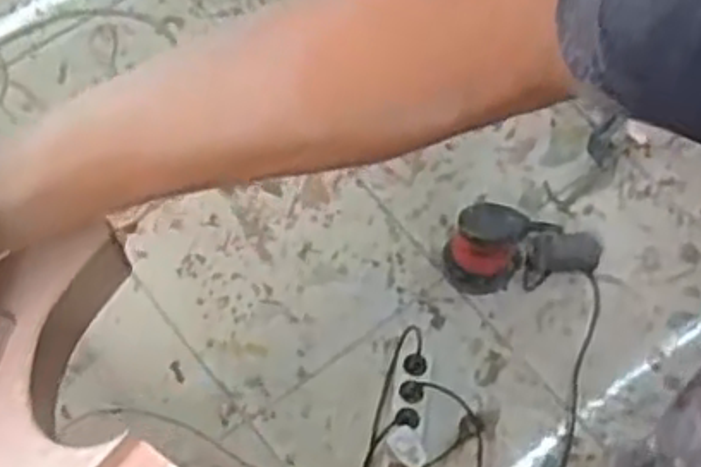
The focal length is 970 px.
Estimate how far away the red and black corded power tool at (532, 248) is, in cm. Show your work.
Opposite edges: (450, 232), (593, 275)
Actual size across the line of sight: about 24.4 cm
Size in pixels = sqrt((593 - 450)^2 + (275 - 232)^2) = 149 px
Depth = focal length * actual size / size in pixels = 970 * 24.4 / 149 = 158.8 cm
